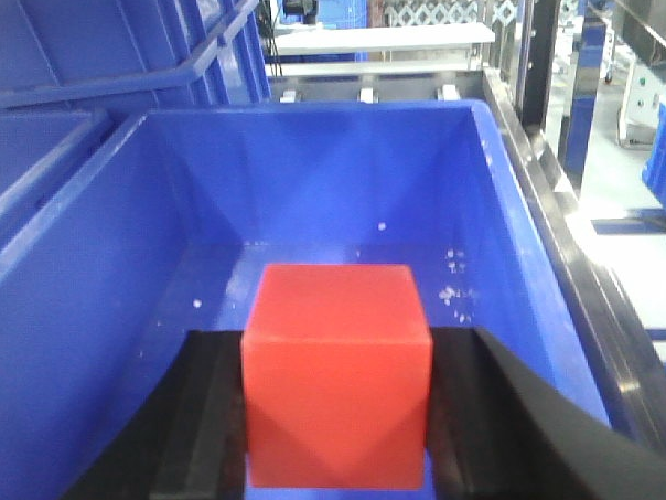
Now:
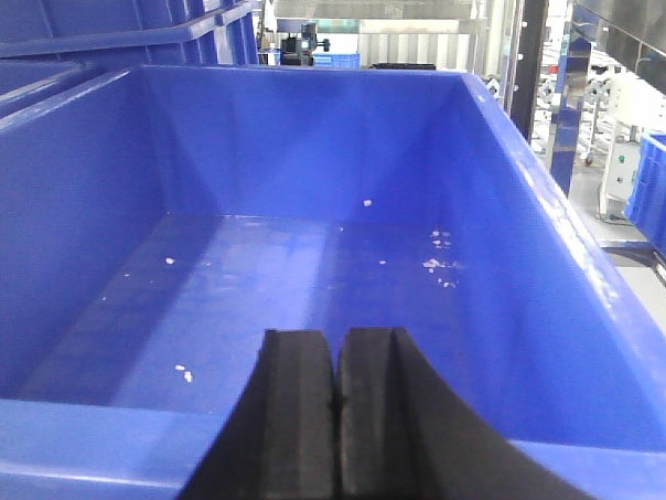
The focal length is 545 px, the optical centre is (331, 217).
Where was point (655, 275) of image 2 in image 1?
out of view
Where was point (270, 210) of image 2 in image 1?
[288, 236]
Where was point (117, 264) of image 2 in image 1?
[148, 313]
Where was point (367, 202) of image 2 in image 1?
[382, 226]
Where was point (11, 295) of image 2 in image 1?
[60, 388]
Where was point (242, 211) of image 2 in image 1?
[260, 238]
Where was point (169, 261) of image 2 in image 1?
[196, 303]
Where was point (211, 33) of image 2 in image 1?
[215, 60]
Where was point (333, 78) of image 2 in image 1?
[342, 116]
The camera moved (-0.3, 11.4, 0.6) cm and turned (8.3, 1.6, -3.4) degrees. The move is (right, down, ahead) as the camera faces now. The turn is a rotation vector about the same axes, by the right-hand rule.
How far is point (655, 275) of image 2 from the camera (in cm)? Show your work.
In image 1: out of view, so can't triangulate
Depth by eye ≈ 93.0 cm
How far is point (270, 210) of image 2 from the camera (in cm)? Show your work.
In image 1: (288, 236)
Lens distortion: small
Corrected for the turn = (288, 236) rotated by (-8.3, -1.6, 3.4) degrees = (268, 313)
Disparity in y = 313 - 210 = 103 px
Pixels from centre = 313 - 217 = 96 px
Depth = (focal length * move down - pixels from centre * move ahead) / disparity = (545 * 11.4 - 96 * 0.6) / 103 = (6213 - 57.6) / 103 = 6155.4 / 103 = 59.8 cm
